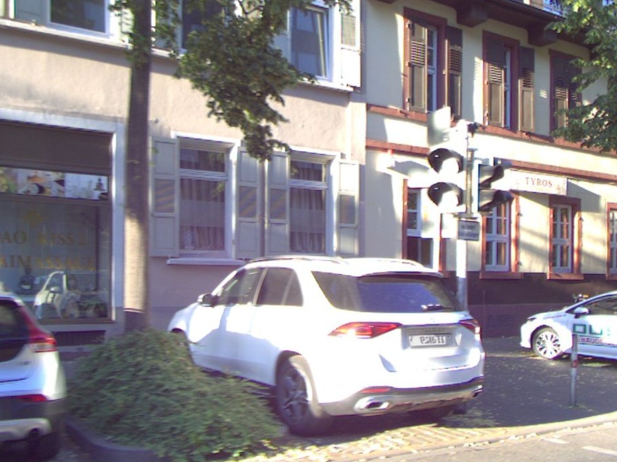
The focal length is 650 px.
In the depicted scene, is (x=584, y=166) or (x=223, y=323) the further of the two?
(x=584, y=166)

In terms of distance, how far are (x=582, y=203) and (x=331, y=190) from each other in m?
9.19

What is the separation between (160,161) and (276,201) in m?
2.68

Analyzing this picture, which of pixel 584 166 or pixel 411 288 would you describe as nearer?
pixel 411 288

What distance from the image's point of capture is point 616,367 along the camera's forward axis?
11.7 metres

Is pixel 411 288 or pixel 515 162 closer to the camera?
pixel 411 288

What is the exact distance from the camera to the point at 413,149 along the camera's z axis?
1623 cm

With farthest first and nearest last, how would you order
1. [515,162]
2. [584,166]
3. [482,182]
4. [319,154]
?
1. [584,166]
2. [515,162]
3. [319,154]
4. [482,182]

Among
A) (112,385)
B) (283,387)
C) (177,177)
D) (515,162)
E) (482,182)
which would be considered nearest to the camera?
(112,385)

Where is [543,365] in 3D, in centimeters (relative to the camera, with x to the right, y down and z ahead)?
(406, 226, 1161)

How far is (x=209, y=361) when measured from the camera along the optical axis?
817cm

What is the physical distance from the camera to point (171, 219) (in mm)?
12482

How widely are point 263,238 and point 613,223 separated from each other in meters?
13.3

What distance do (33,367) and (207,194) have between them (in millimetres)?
8973

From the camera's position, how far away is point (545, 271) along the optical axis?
19.0 metres

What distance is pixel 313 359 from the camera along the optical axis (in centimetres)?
625

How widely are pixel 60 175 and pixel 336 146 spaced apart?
20.4ft

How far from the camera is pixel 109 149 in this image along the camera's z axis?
11.9 meters

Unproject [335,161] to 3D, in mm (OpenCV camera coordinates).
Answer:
(578, -1489, 14807)

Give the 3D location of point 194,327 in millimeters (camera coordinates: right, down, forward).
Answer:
(-1522, 1230, 8526)

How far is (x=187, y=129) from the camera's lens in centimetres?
1282

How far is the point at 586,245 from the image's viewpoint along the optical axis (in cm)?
2013

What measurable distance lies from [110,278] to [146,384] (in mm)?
6030
